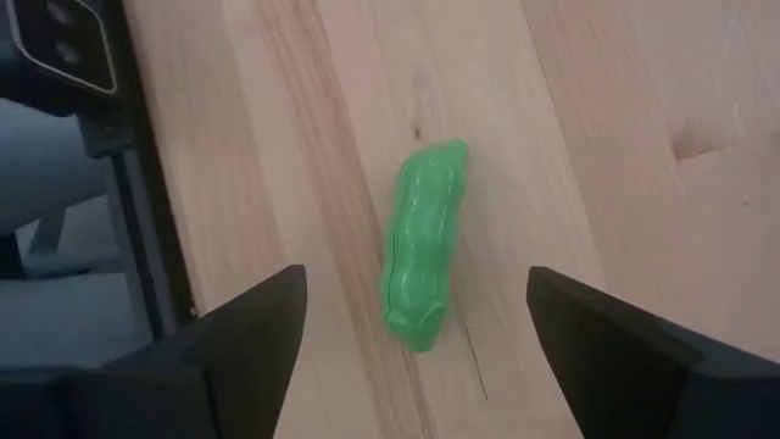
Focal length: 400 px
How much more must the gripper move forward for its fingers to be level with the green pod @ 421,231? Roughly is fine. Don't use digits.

five centimetres

